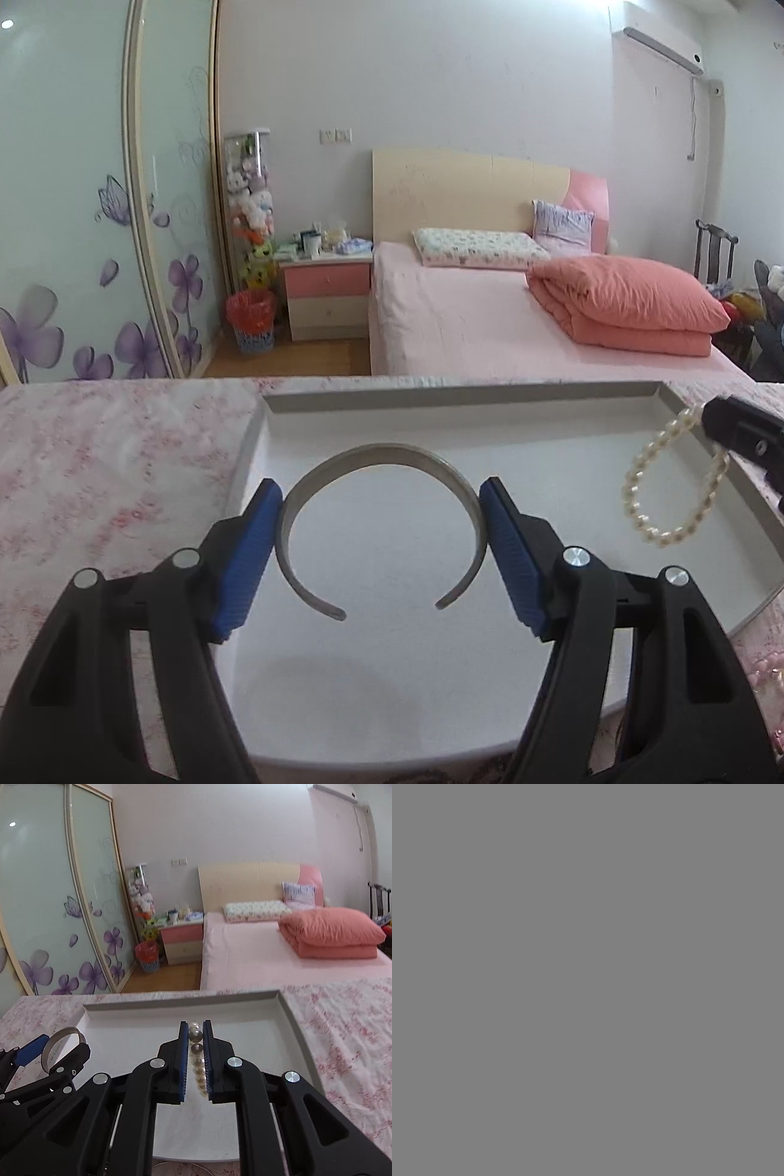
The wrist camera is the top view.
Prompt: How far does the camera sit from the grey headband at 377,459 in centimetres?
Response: 13.0 cm

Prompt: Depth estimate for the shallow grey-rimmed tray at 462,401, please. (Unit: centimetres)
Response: 25.1 cm

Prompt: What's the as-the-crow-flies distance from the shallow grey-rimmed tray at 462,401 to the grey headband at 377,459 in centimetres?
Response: 13.4 cm

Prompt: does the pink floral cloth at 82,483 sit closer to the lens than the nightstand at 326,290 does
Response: yes

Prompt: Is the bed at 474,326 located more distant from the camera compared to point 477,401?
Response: yes

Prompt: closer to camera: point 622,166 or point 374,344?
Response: point 374,344

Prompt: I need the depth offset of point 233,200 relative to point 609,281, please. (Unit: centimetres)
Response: 65.3 cm

